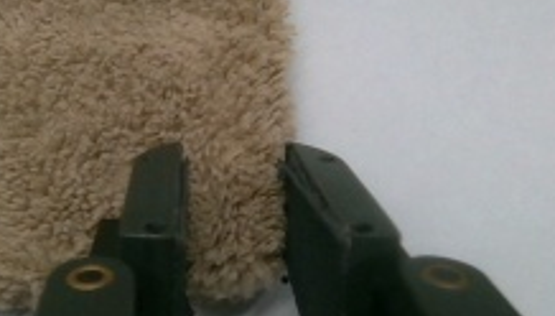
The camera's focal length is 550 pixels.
Looking at this photo, what's the depth of pixel x=546, y=166, in meters? A rough figure will do. Return JSON. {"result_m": 0.13}
Check whether the camera can see a tan fleecy cloth. Return JSON. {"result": true}
What depth would a depth sensor at the camera report for pixel x=253, y=54, in meters? A rough figure will do. Return JSON. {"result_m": 0.11}
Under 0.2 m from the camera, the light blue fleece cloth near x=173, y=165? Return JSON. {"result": null}
